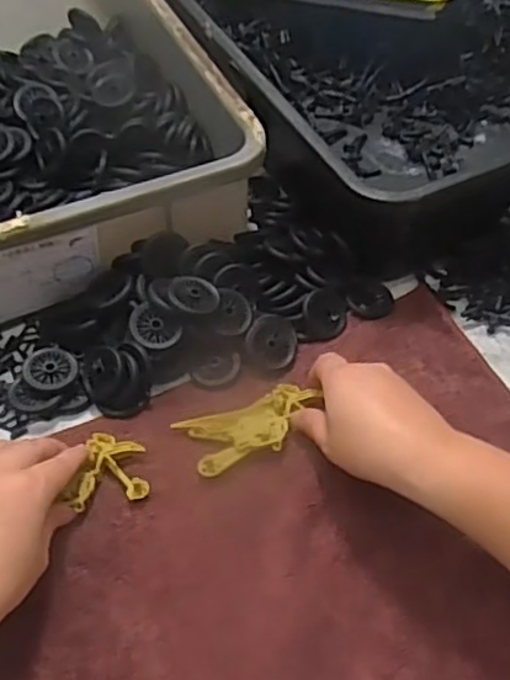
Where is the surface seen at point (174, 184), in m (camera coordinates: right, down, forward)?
(-0.057, -0.110, 0.540)

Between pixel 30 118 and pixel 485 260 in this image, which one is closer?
pixel 485 260

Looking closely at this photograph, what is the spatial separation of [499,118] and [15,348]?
0.511 metres

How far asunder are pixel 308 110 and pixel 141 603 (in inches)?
20.03

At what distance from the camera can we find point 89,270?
0.568 meters

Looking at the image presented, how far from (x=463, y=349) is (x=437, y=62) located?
363 mm

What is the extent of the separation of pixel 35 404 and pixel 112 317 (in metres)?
0.085

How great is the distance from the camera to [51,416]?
0.525m

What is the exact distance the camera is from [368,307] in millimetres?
576

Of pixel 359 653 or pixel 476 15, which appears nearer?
pixel 359 653

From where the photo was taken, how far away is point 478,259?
1.910ft

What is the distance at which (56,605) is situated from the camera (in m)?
0.426

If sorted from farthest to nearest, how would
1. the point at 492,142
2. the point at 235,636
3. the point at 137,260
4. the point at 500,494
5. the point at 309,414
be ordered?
the point at 492,142 > the point at 137,260 > the point at 309,414 > the point at 235,636 > the point at 500,494

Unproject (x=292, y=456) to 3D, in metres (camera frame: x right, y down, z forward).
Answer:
(0.025, 0.079, 0.480)

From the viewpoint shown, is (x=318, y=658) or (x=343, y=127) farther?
(x=343, y=127)

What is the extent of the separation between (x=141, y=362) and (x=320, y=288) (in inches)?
5.94

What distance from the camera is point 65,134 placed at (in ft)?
2.116

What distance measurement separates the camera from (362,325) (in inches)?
22.22

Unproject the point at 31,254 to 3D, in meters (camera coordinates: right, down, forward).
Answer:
(-0.155, -0.058, 0.530)

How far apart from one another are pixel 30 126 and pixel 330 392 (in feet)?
1.284

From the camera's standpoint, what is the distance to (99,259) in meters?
0.564

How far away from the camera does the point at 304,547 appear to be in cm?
44.0

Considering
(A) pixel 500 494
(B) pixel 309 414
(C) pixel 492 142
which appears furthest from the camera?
(C) pixel 492 142
